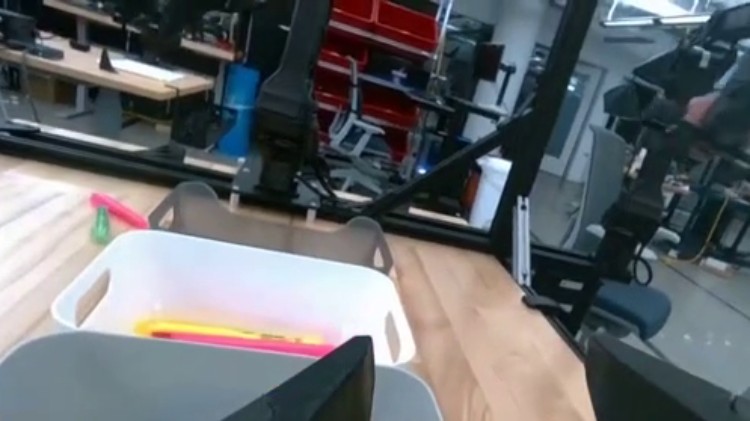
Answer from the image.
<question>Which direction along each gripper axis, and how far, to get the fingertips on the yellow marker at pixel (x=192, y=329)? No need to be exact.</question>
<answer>Left: 8 inches, then down: 4 inches, then forward: 9 inches</answer>
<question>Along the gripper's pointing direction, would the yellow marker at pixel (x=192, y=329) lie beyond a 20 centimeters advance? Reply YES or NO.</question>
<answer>YES</answer>
